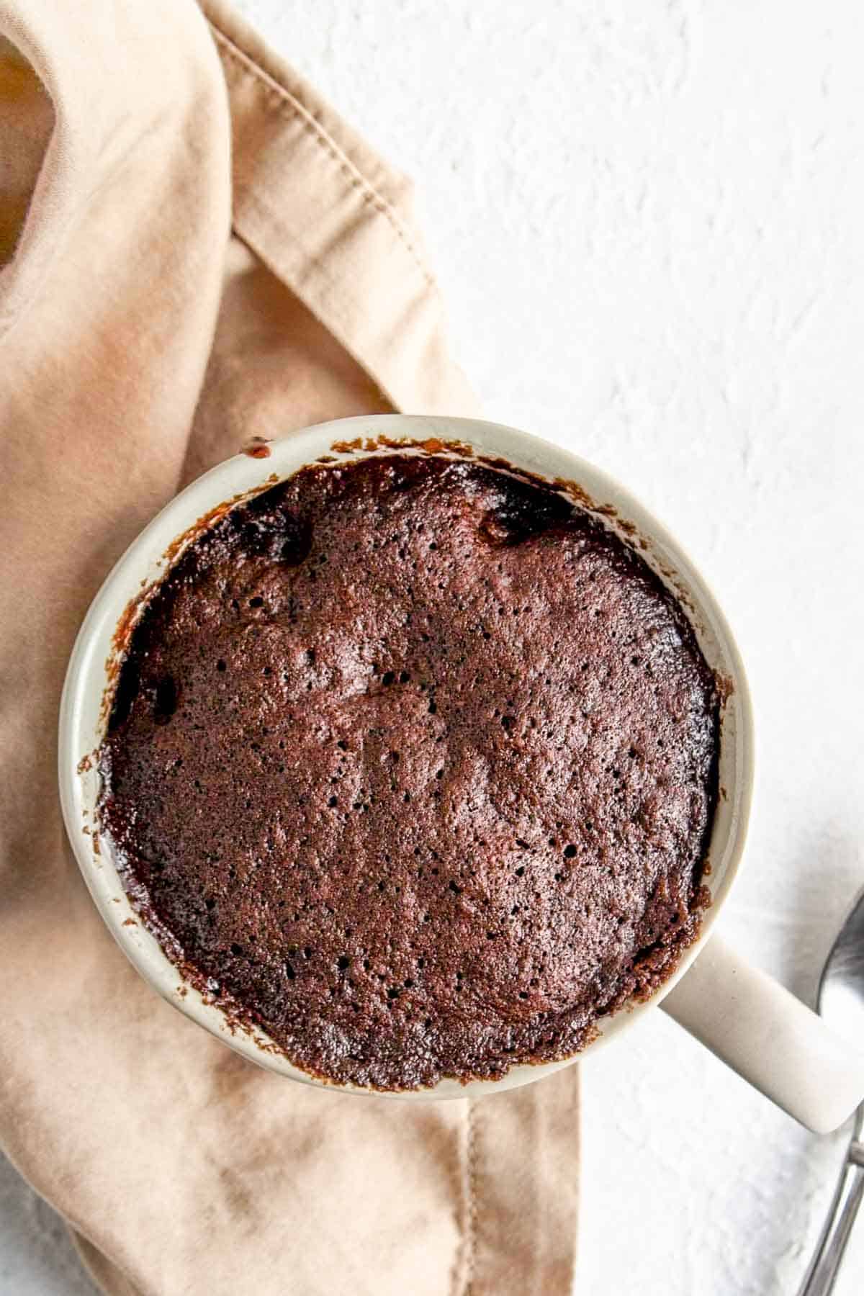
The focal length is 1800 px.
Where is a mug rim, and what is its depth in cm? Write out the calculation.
Pixel: (281, 466)
Opposite edges: (58, 762), (732, 638)
Size in pixels = √((732 - 58)² + (762 - 638)²) = 685 px
Physical size ≈ 9.3 cm
Depth = focal length · physical size / size in pixels = 1800 · 9.3 / 685 = 24.4 cm
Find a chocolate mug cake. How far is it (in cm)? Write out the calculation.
Pixel: (416, 769)
Opposite edges: (271, 489), (556, 1054)
Size in pixels = √((556 - 271)² + (1054 - 489)²) = 633 px
Physical size ≈ 8.6 cm
Depth = focal length · physical size / size in pixels = 1800 · 8.6 / 633 = 24.5 cm
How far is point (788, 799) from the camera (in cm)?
29.5
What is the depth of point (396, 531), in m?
0.244
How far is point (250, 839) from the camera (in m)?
0.244
